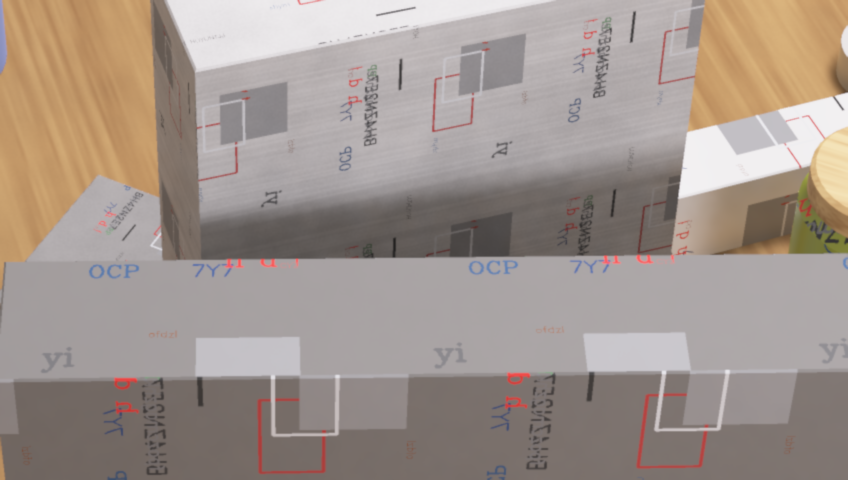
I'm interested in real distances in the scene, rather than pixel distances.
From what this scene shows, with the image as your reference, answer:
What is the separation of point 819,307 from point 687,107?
118 millimetres

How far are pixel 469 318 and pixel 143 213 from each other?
323 millimetres

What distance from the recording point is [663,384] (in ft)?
3.114

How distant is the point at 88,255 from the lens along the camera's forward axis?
122.8 cm

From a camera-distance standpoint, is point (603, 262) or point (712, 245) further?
point (712, 245)

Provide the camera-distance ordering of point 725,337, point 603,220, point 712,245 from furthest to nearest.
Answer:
point 712,245 → point 603,220 → point 725,337

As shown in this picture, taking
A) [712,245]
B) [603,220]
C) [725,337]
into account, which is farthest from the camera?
[712,245]

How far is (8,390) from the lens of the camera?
93.6 centimetres

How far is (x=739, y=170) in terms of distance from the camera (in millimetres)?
1258

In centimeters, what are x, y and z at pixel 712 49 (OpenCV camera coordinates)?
(14.2, -9.4, 138.3)

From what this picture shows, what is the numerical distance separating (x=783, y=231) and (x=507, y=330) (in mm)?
361

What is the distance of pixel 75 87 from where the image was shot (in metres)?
1.348

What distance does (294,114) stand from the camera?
3.241 ft

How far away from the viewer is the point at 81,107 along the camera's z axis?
1.338 meters

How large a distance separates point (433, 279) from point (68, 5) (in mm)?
473

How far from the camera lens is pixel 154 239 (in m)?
1.237

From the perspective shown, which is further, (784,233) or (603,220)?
(784,233)

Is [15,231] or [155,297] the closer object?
[155,297]

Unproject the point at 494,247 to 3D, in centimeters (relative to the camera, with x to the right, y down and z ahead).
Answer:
(2.7, 0.3, 107.1)

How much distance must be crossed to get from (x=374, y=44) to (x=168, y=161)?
110mm

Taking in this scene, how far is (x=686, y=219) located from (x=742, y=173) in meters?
0.032

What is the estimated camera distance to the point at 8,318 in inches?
37.51

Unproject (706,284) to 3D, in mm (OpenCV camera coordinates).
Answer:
(98, 15, 975)
